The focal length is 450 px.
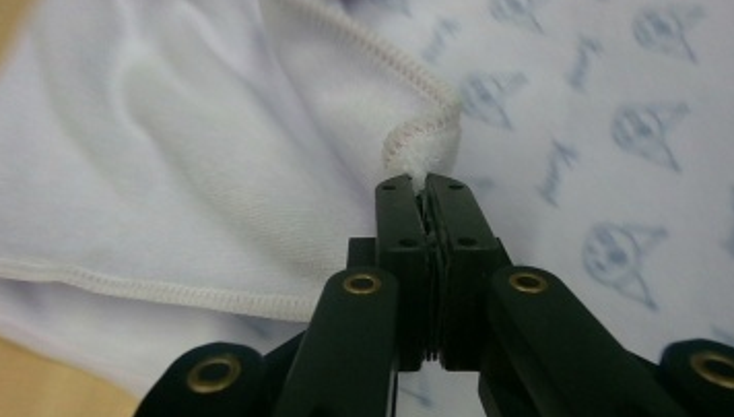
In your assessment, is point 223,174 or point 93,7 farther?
point 93,7

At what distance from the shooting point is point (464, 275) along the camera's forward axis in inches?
3.13

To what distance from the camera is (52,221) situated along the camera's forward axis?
0.669 feet

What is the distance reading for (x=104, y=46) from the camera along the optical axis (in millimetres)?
250

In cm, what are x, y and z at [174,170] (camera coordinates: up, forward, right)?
(1.7, 20.2, -8.5)

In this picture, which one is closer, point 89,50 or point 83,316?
point 83,316

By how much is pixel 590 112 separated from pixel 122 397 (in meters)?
0.213

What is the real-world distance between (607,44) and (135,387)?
236 millimetres

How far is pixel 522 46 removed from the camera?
0.200 m

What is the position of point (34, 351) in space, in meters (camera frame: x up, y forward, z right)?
(-0.057, 0.182, -0.133)

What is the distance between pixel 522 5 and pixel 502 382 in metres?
0.192

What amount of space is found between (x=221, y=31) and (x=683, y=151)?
214 mm

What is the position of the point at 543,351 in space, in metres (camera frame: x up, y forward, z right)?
(-0.019, 0.057, 0.023)

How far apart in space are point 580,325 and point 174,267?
6.39 inches

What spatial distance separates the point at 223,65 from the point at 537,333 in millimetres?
204

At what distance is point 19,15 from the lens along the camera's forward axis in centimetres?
28.5

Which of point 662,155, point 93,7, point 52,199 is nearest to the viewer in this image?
point 662,155

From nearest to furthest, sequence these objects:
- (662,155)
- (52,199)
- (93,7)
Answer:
(662,155), (52,199), (93,7)

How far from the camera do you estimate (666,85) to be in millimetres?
178

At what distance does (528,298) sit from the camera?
0.069 metres

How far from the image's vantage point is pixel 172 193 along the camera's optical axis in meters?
0.198

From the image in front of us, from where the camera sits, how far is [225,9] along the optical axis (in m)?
0.233

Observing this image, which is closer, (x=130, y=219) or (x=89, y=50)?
(x=130, y=219)
